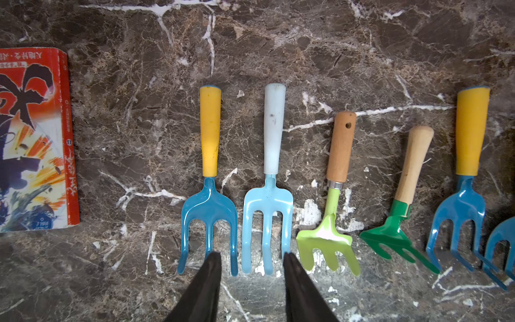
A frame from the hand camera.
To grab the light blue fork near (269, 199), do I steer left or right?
Right
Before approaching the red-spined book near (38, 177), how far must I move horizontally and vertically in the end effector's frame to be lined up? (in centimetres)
25.6 centimetres left / 2.6 centimetres down
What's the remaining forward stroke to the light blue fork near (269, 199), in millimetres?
About 120 millimetres
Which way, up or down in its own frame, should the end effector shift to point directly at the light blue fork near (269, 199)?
Down
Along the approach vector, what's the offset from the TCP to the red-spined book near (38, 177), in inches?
About 4.8 inches
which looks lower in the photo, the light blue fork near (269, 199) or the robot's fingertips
The robot's fingertips
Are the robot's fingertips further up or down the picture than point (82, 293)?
Up
